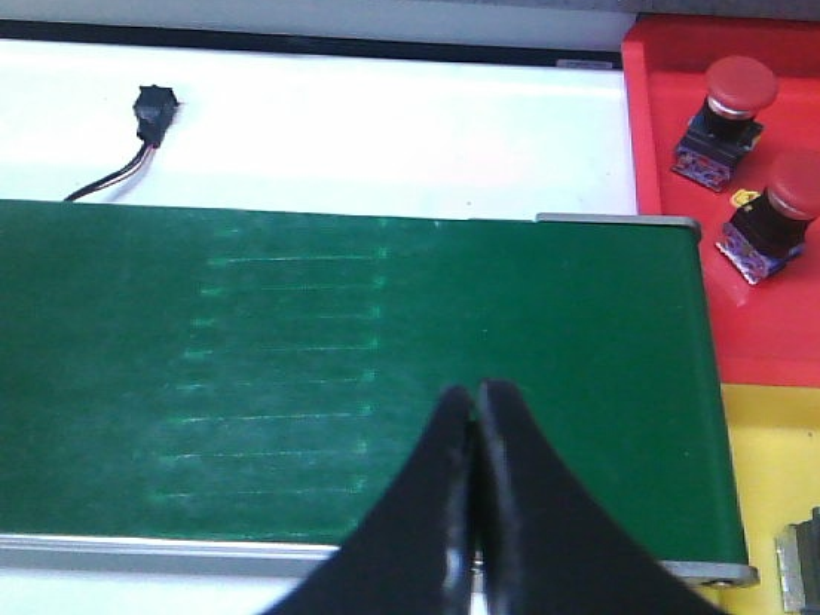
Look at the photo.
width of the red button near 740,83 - 1.4 inches.
